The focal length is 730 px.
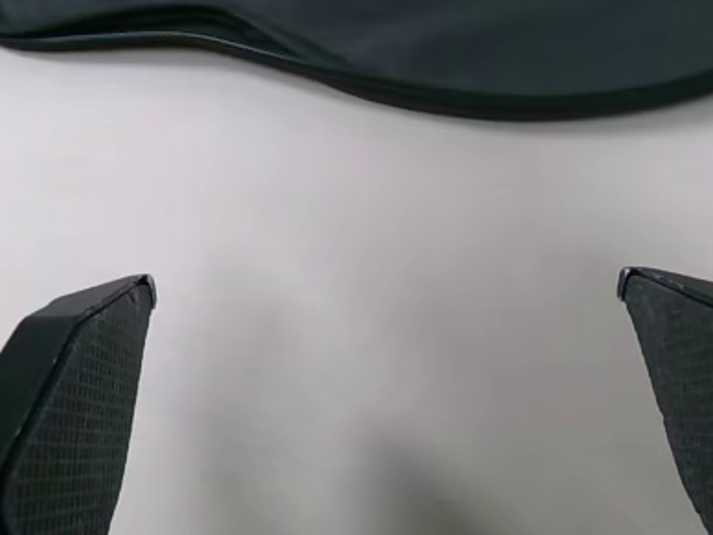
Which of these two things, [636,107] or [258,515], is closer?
[258,515]

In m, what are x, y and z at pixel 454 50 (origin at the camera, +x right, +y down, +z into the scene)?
(0.026, -0.058, 0.192)

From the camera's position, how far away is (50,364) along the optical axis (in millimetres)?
70

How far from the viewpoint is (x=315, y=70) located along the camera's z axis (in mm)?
193

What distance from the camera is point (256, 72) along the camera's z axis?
204 millimetres

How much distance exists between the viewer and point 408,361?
0.490 ft

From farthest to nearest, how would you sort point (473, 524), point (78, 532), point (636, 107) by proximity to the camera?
point (636, 107) → point (473, 524) → point (78, 532)

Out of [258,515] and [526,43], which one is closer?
[258,515]

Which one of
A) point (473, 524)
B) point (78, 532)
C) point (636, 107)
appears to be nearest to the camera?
point (78, 532)

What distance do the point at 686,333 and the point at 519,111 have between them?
0.10 m

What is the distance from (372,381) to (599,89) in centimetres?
9.4

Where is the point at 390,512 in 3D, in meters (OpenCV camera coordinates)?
(0.006, 0.044, 0.135)

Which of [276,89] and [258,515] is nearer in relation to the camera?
[258,515]

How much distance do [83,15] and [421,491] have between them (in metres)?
0.17

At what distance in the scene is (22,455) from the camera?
6.2cm

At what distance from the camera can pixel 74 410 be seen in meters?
0.07

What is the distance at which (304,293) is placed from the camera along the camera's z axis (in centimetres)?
16.0

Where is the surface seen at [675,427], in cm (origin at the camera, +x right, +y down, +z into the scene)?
(3.9, 2.0, 9.3)

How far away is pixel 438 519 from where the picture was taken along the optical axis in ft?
0.43

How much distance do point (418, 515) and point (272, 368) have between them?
0.133ft

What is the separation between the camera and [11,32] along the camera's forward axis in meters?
0.22

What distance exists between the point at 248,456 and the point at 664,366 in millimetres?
78

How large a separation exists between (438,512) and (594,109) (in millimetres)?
104
